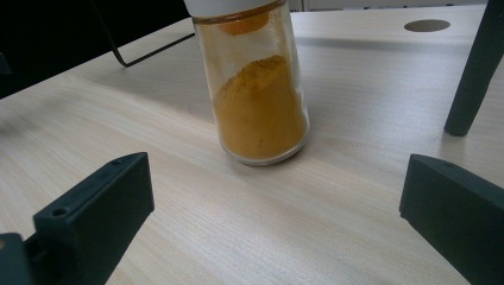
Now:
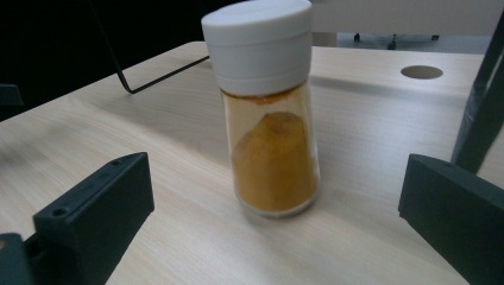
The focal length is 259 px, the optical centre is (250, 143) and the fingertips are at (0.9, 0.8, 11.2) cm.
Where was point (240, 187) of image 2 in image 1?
[224, 136]
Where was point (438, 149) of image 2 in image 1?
[440, 94]
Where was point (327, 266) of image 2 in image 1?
[314, 209]
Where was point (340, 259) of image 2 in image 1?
[328, 202]
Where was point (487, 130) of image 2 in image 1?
[487, 65]
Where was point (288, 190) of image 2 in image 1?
[272, 132]
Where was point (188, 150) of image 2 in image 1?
[178, 112]
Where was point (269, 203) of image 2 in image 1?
[253, 148]
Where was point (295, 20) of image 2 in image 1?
out of view
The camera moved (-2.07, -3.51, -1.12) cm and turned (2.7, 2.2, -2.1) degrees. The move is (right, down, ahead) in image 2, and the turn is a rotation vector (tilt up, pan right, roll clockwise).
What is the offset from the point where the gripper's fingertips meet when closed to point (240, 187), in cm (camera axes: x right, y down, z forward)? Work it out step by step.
Match in image 1: (224, 136)
Lens distortion: small
With the camera's turn undone = (224, 136) rotated by (-2.7, -2.2, 2.1) degrees = (214, 147)
Parallax in y = 147 − 187 = -40 px
Pixels from centre = 147 − 143 = 4 px
Depth = (focal length × move down − pixels from centre × move ahead) ÷ parallax = (259 × (-3.51) − 4 × (-1.12)) ÷ (-40) = (-909.09 − (-4.48)) ÷ (-40) = -904.61 ÷ (-40) = 22.6 cm
Right of the camera = (x − centre x) × depth ÷ focal length = (240 − 250) × 22.6 ÷ 259 = -0.9 cm
Down from the camera = (y − centre y) × depth ÷ focal length = (187 − 143) × 22.6 ÷ 259 = 3.8 cm
Offset = (right, down, depth) − fingertips = (-0.9, 3.8, 22.6) − (0.9, 0.8, 11.2) = (-1.8, 3.0, 11.4) cm
Is that point where the fingertips would close? no
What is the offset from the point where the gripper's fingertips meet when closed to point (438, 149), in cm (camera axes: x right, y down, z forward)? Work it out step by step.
Match in image 1: (440, 94)
Lens distortion: small
With the camera's turn undone = (440, 94) rotated by (-2.7, -2.2, 2.1) degrees = (425, 114)
Parallax in y = 114 − 149 = -35 px
Pixels from centre = 114 − 143 = -29 px
Depth = (focal length × move down − pixels from centre × move ahead) ÷ parallax = (259 × (-3.51) − (-29) × (-1.12)) ÷ (-35) = (-909.09 − 32.48) ÷ (-35) = -941.57 ÷ (-35) = 26.9 cm
Right of the camera ≈ 19.7 cm
Down from the camera ≈ 0.6 cm
Offset = (right, down, depth) − fingertips = (19.7, 0.6, 26.9) − (0.9, 0.8, 11.2) = (18.8, -0.2, 15.7) cm
Is that point where the fingertips would close? no
